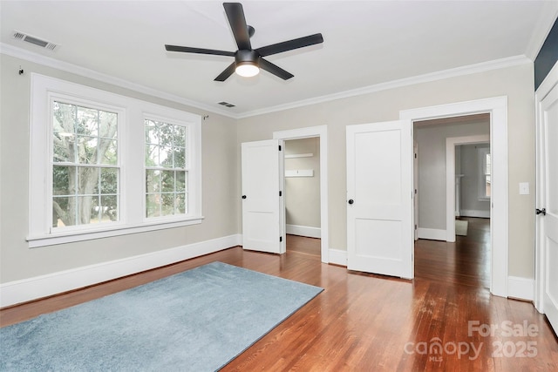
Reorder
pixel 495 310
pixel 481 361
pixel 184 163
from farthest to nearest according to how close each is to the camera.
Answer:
pixel 184 163 → pixel 495 310 → pixel 481 361

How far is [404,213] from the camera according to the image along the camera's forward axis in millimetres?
3447

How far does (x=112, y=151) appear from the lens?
141 inches

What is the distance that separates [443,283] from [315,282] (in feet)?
5.06

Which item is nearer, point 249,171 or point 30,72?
point 30,72

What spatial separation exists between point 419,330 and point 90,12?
3.72 metres

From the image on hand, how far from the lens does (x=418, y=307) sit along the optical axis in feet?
8.70

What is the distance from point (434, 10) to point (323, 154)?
2.35 metres

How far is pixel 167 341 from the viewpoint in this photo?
210 cm

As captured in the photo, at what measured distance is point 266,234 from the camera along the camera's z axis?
484 centimetres

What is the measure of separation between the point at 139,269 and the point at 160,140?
192 centimetres

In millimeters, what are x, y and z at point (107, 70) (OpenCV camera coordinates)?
(-2057, -1392, 3229)

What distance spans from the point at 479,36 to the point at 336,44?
1323mm

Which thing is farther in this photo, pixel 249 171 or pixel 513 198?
pixel 249 171

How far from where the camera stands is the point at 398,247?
11.5 feet

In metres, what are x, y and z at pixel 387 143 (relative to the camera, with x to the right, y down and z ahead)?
(1.43, -0.56, 3.54)

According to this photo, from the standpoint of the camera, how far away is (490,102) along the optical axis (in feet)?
9.92

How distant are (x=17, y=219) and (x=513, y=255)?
528 centimetres

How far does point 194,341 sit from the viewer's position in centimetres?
208

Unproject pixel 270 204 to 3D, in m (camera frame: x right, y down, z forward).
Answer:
(-0.15, 0.33, 4.78)

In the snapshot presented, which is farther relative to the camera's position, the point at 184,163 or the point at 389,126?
the point at 184,163

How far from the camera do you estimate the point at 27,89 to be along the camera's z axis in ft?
9.25

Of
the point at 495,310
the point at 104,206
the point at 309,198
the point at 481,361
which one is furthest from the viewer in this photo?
the point at 309,198
